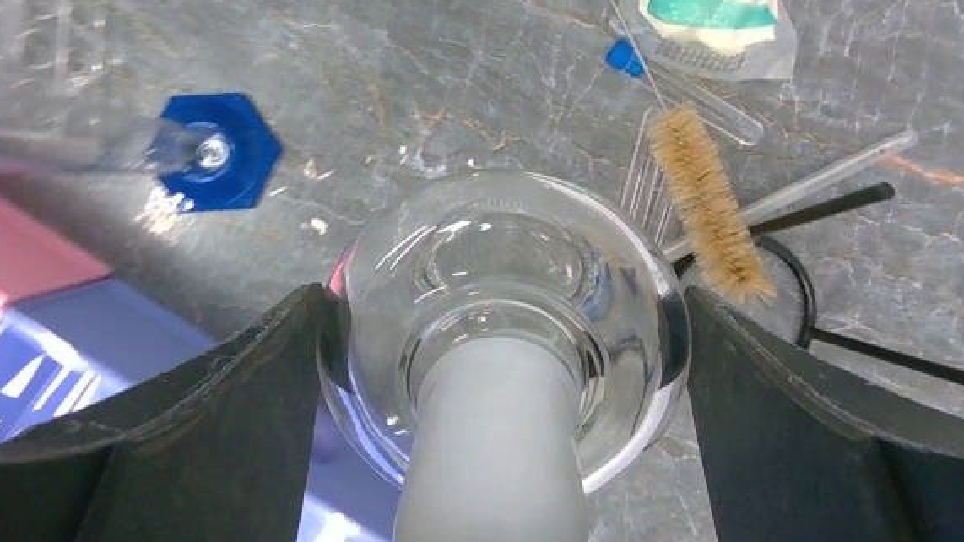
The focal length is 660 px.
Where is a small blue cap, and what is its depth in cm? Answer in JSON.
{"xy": [623, 58], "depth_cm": 30.3}
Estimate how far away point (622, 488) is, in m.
0.323
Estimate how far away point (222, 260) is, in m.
0.294
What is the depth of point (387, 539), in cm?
23.7
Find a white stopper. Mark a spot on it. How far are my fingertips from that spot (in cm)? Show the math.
Where the fingertips would meet: at (508, 303), depth ≈ 14.9 cm
White stopper: at (492, 520), depth ≈ 8.2 cm
Ahead = object depth - fingertip depth = 8.2 - 14.9 = -6.7 cm
Right of the fingertips ≈ -0.1 cm
Down from the fingertips ≈ 1.8 cm
Total distance = sqrt(ahead^2 + right^2 + down^2) = sqrt((-6.7)^2 + (-0.1)^2 + 1.8^2) = 6.9 cm
